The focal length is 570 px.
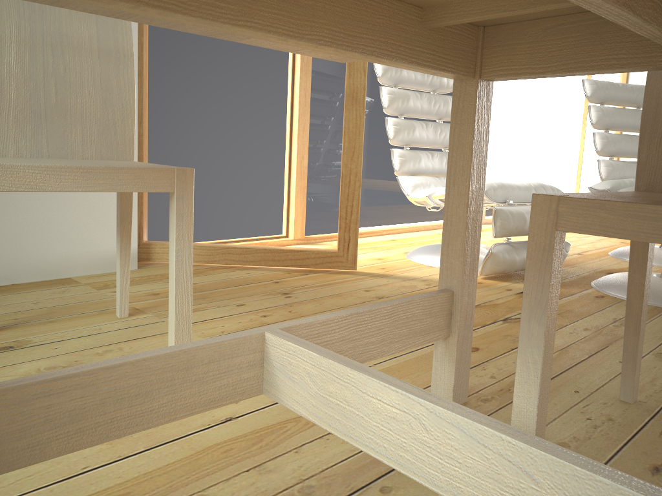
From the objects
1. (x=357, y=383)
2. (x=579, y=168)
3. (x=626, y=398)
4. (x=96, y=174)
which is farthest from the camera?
(x=579, y=168)

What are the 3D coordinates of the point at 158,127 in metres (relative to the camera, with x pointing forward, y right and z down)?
(2.26, -0.68, -0.41)

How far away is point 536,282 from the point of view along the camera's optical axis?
33.2 inches

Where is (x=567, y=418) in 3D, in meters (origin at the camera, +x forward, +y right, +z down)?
(1.10, 0.45, 0.36)

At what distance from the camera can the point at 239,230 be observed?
2.32 m

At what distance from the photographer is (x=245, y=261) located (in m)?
2.32

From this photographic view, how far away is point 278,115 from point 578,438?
5.32ft

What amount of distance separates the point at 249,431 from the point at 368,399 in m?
0.41

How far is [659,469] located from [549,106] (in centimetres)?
451

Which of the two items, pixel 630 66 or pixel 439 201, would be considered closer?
pixel 630 66

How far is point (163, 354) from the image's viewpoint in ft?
2.27

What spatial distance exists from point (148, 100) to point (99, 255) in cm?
63

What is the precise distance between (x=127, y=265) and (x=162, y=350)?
0.94 m

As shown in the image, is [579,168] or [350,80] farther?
[579,168]

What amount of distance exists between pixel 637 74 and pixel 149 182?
6.36m

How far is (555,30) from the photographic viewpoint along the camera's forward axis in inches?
36.6

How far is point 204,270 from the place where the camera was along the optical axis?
7.40 feet

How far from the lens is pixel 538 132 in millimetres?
4882

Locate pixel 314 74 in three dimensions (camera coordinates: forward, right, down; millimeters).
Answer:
(2237, -64, -611)

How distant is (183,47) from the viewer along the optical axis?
222 cm

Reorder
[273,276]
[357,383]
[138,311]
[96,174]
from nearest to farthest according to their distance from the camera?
[357,383]
[96,174]
[138,311]
[273,276]

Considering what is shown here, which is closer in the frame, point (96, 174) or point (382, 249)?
point (96, 174)

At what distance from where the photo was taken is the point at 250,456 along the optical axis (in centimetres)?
91
